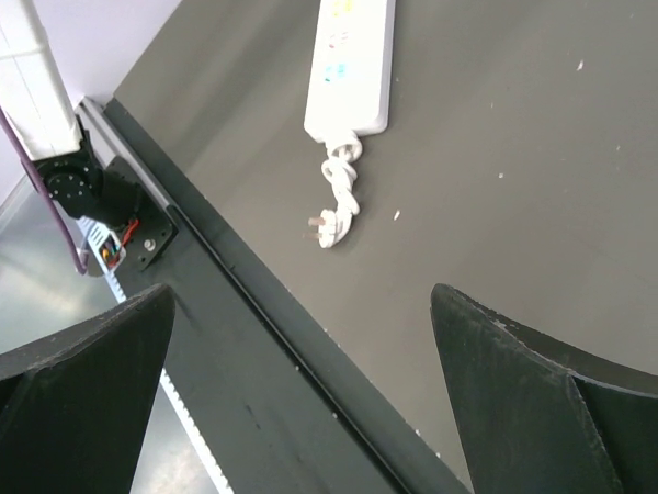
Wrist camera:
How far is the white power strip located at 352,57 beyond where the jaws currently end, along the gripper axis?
323 mm
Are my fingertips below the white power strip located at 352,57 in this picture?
yes
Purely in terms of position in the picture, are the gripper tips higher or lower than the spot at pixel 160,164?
lower
